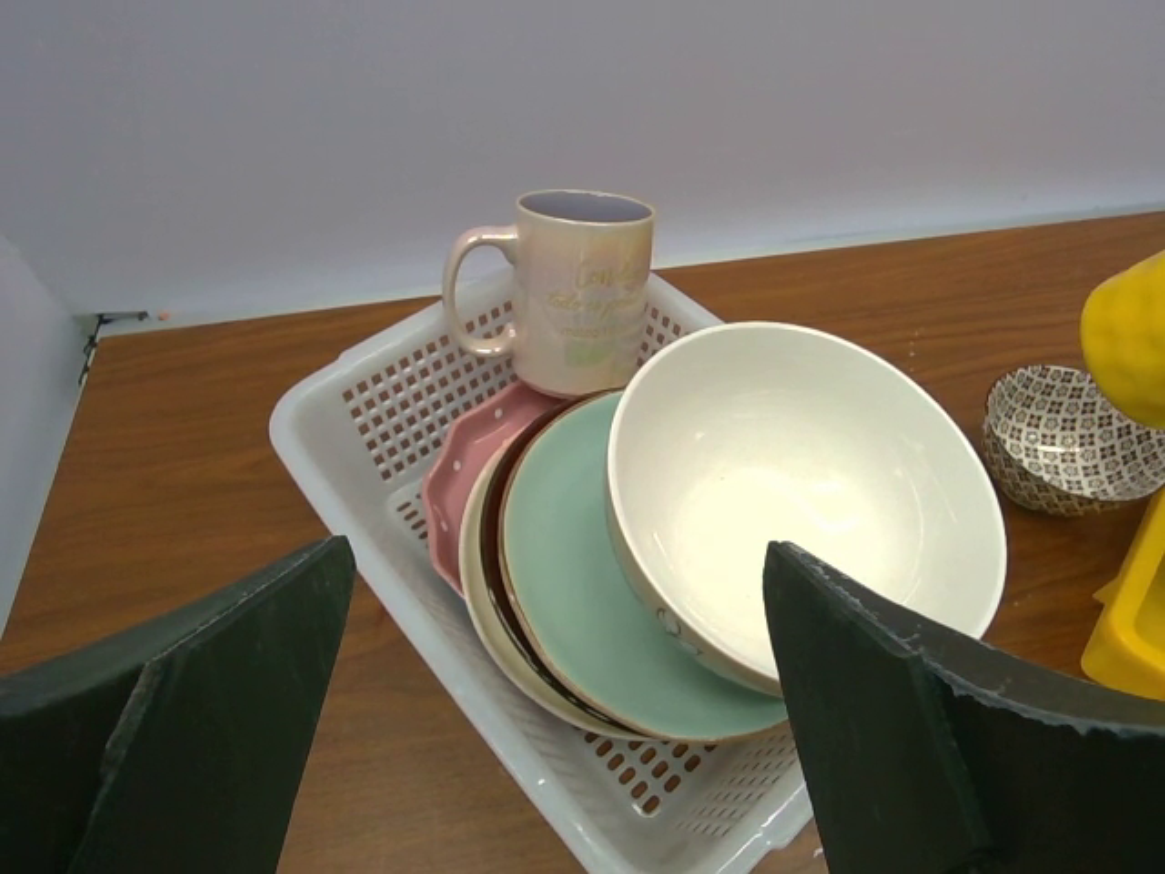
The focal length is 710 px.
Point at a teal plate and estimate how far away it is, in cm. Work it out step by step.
Location: (592, 632)
Edges: (534, 441), (693, 740)
Size in pixels = √((693 − 534)² + (740 − 441)²) = 339 px
Real size ≈ 16.8 cm
Distance = focal length × real size / size in pixels = 710 × 16.8 / 339 = 35.2 cm
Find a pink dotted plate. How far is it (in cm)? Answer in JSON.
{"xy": [483, 428], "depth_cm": 47.0}
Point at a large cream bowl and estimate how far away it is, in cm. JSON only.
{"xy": [761, 432], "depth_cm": 37.9}
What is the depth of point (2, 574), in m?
0.460
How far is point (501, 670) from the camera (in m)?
0.381
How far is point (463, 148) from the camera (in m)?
0.566
